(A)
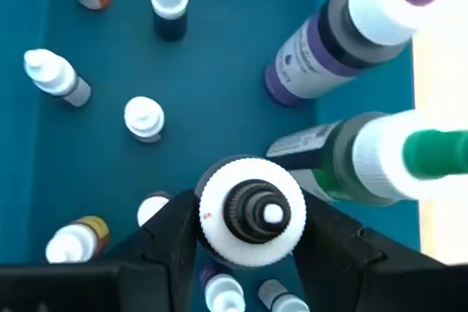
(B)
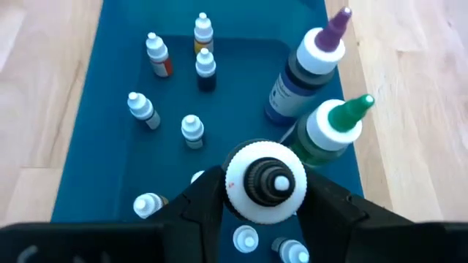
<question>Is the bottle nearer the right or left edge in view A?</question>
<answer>left</answer>
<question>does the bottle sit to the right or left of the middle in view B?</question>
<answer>right</answer>
